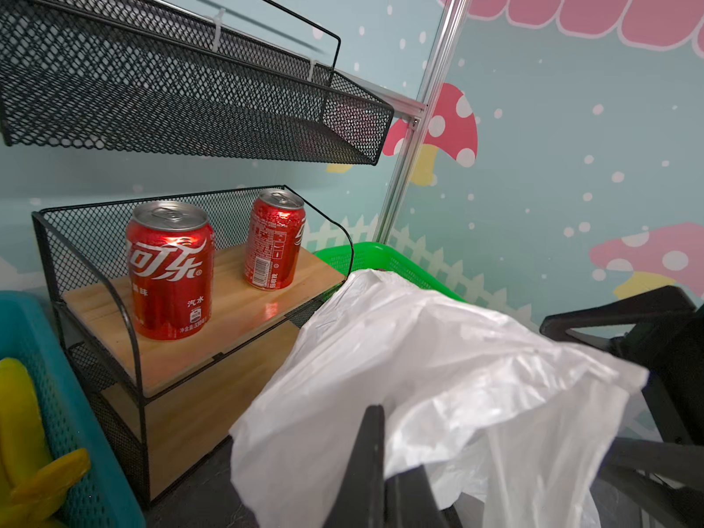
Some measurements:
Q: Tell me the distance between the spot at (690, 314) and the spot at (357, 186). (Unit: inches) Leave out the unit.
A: 24.8
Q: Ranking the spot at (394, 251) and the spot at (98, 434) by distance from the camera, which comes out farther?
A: spot at (394, 251)
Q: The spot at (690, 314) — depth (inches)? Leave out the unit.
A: 5.8
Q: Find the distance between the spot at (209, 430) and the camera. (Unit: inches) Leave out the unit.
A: 16.0
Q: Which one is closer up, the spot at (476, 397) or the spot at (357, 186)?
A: spot at (476, 397)
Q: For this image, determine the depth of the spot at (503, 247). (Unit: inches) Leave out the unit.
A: 25.3
